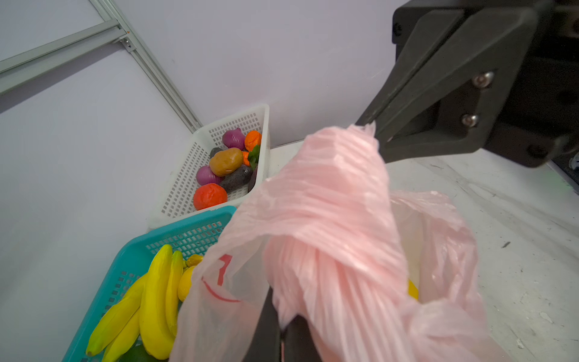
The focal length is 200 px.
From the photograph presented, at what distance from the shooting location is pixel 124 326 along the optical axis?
0.309 m

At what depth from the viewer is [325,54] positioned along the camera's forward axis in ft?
1.611

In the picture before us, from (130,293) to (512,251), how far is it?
1.861ft

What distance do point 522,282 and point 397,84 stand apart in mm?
310

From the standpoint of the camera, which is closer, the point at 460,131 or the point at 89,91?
the point at 460,131

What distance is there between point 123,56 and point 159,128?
0.553ft

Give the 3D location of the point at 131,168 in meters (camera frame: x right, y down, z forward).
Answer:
(-0.347, -0.021, 0.462)

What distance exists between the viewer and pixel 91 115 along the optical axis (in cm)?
40.5

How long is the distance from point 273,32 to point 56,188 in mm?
504

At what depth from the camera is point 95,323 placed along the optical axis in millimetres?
313

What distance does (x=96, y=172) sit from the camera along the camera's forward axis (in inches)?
15.71

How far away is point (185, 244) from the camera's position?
0.387 m

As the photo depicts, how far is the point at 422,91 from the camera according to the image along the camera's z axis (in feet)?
0.299

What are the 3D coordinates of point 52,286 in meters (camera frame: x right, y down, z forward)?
(-0.364, 0.159, 0.319)

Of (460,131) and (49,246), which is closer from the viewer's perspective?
(460,131)

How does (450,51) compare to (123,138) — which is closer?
(450,51)

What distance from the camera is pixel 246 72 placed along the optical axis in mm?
539
